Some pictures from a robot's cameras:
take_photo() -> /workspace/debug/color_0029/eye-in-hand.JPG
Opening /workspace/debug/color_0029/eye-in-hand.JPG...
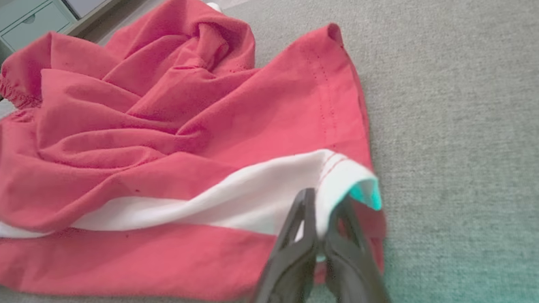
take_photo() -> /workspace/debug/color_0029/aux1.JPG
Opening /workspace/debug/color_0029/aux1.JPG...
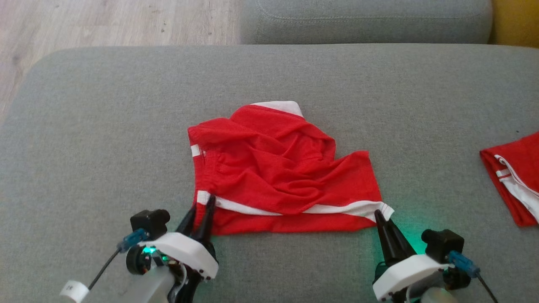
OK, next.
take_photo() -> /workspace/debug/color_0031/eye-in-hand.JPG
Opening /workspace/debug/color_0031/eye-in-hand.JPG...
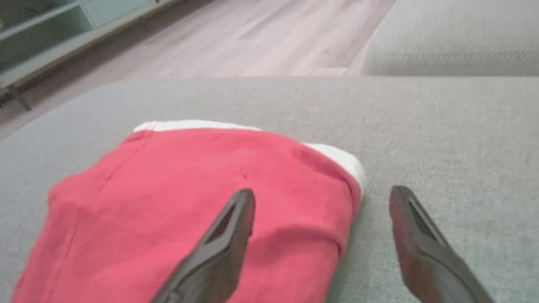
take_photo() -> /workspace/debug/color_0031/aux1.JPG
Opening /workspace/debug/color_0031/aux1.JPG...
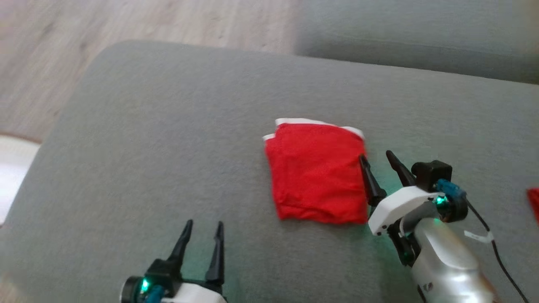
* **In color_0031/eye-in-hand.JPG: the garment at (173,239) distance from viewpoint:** 15.2 cm
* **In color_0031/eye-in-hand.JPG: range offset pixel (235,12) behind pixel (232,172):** 209.8 cm
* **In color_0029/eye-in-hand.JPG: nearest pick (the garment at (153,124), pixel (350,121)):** Pixel (350,121)
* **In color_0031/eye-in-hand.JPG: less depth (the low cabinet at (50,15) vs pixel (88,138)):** Pixel (88,138)
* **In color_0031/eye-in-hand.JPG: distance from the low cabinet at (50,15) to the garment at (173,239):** 211.2 cm
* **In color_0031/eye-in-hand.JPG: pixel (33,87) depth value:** 206.6 cm
